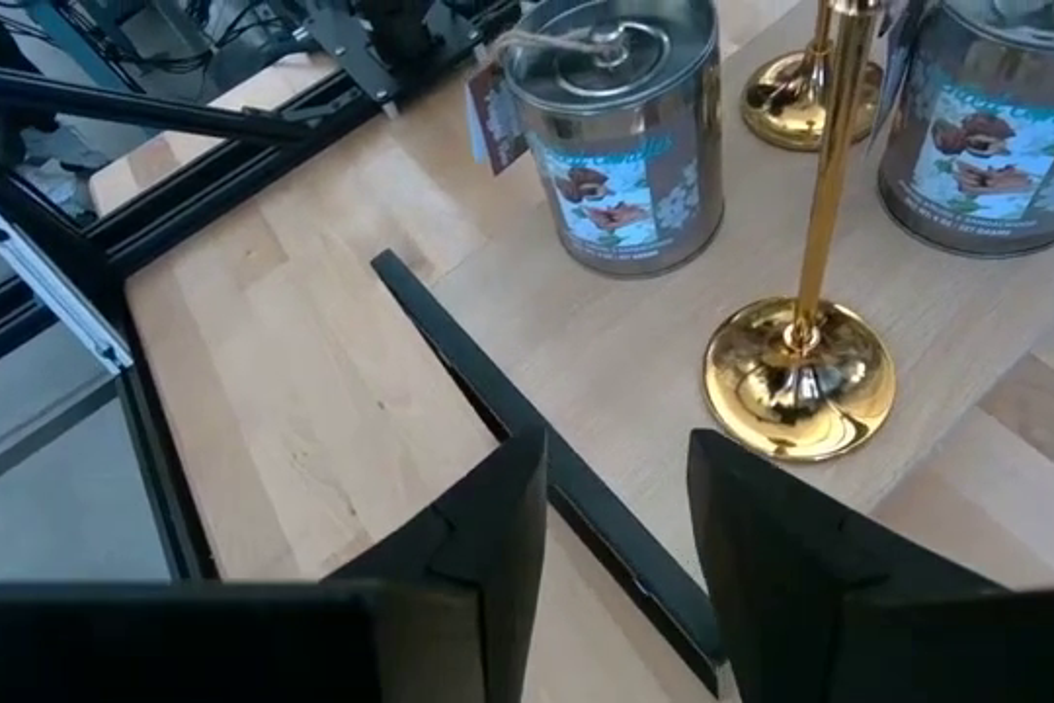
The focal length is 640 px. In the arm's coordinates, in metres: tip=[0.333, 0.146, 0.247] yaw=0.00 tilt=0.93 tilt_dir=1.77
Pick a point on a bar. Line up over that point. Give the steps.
Bar: pixel (494, 389)
Spot straight below the gripper: (685, 571)
Offset right in the image ≈ -0.057 m
Offset up in the image ≈ 0.059 m
Image right, in the arm's axes = (cos(yaw), sin(yaw)) = (cos(0.00), sin(0.00)) = (1.000, 0.000)
Image up, in the arm's axes = (-sin(yaw), cos(yaw)) = (0.000, 1.000)
Move = offset right * image right + offset up * image up = -0.057 * (1.000, 0.000) + 0.059 * (0.000, 1.000) = (-0.057, 0.059) m
Target = tip + move = (0.333, 0.146) + (-0.057, 0.059) = (0.276, 0.205) m
Length of the move = sqrt((-0.057)^2 + 0.059^2) = 0.082 m
Lined up already (within 0.02 m)? 0.082 >= 0.02, so no
